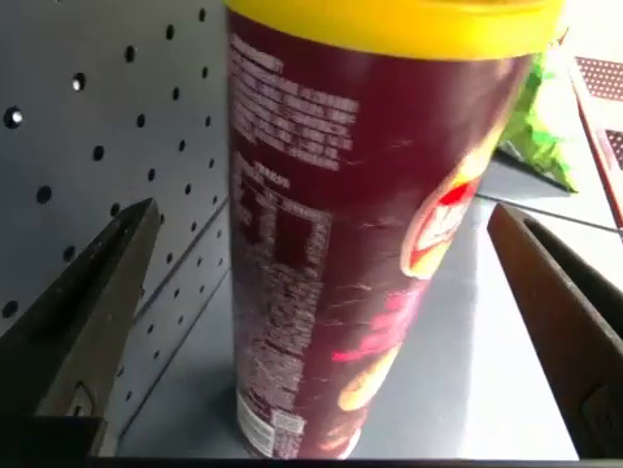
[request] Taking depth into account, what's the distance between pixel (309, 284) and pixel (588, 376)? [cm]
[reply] 6.0
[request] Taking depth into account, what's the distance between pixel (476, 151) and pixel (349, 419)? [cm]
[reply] 10.9
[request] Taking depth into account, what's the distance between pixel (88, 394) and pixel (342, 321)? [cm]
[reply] 6.2
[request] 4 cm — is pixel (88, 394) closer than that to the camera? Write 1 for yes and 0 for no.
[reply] 0
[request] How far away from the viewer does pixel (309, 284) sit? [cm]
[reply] 10.5
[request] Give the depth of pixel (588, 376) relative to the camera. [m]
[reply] 0.084
